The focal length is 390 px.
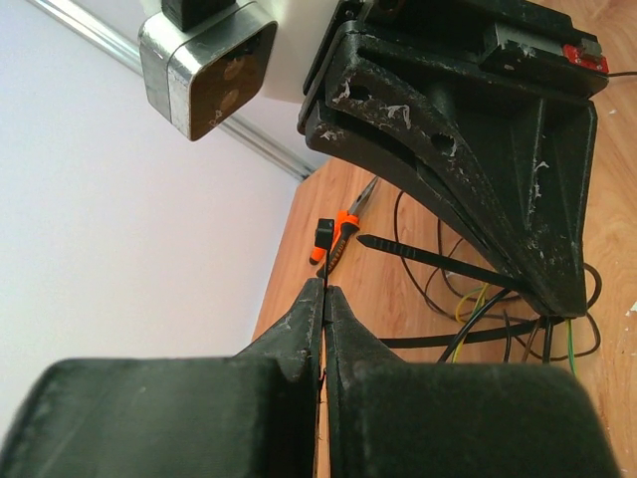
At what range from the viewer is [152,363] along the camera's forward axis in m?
0.035

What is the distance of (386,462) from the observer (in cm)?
2.9

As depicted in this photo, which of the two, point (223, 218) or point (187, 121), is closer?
point (187, 121)

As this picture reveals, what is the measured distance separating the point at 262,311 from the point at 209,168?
29.9cm

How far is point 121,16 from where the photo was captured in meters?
0.731

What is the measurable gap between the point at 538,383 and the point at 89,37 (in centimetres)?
90.0

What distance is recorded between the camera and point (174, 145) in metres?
0.730

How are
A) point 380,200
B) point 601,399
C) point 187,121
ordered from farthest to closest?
1. point 380,200
2. point 601,399
3. point 187,121

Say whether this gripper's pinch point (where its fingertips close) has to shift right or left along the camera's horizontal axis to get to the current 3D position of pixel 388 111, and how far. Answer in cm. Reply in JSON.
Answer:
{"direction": "right", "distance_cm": 2.2}

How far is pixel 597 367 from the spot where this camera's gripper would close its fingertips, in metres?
0.181

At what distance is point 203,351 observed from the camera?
612 millimetres

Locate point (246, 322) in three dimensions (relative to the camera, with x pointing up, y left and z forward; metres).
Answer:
(-0.138, 0.136, 0.675)

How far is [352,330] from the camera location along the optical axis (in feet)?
0.318

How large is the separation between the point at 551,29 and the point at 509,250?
77 millimetres

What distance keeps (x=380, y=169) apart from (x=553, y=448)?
0.134 m

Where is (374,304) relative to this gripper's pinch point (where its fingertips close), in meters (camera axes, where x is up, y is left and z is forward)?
(-0.048, -0.055, 0.274)

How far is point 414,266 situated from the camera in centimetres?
39.8

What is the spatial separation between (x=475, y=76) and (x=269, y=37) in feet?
0.234

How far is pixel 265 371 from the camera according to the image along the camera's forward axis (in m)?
0.037

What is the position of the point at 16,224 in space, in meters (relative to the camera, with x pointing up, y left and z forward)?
(0.025, 0.423, 0.527)

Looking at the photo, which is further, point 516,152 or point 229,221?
point 229,221

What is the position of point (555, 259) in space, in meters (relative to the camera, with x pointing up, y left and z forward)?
(-0.006, -0.084, 0.140)

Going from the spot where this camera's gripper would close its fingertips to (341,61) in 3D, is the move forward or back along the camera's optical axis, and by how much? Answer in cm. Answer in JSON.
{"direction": "back", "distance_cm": 3.1}

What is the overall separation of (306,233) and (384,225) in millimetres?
223

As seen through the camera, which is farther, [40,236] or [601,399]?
[40,236]

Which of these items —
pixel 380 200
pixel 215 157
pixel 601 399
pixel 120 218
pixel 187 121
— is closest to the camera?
pixel 187 121

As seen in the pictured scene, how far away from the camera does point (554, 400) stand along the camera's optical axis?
0.032 metres
